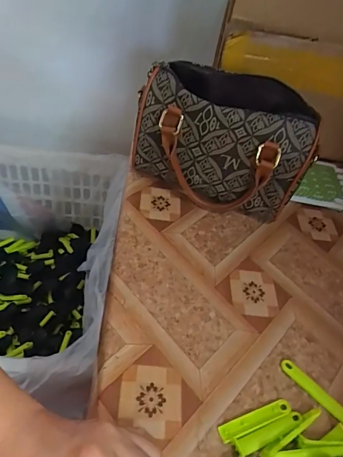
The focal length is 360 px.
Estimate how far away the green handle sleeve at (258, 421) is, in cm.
34.1
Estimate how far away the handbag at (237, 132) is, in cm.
50.4
